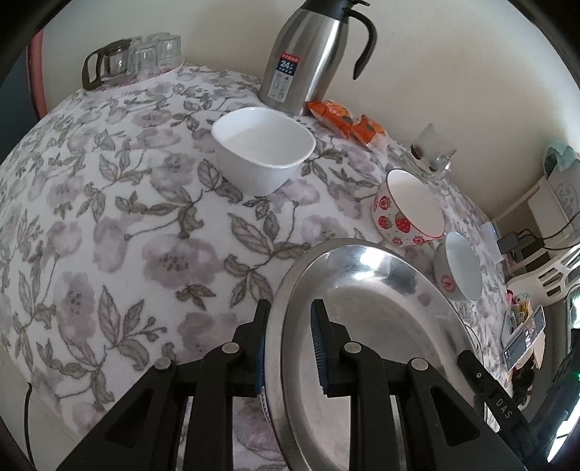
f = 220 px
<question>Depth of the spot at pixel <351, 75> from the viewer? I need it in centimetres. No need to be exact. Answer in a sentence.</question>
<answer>From the lens, the spot at pixel <351, 75> is about 38 centimetres away.</answer>
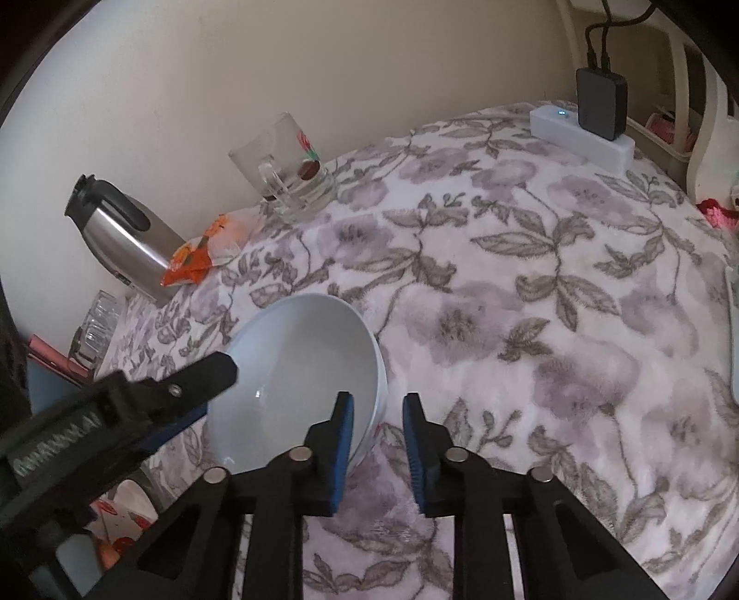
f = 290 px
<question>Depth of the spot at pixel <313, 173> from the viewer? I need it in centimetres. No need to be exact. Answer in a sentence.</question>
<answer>From the lens, the spot at pixel <313, 173> is about 27 centimetres away.</answer>
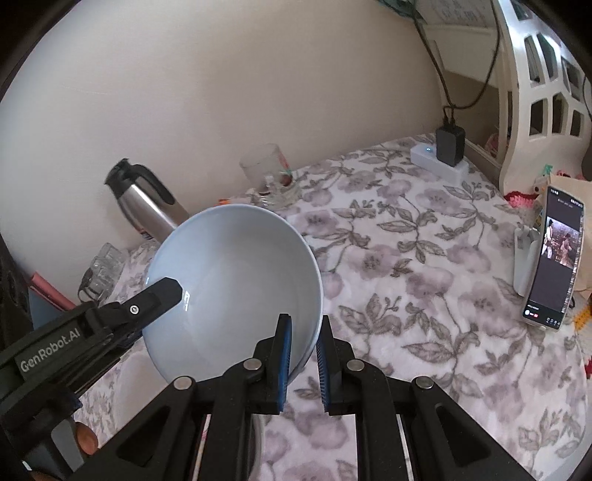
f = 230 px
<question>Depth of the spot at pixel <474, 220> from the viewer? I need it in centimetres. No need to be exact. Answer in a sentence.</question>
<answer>From the lens, the spot at pixel <474, 220> is about 26 centimetres away.</answer>
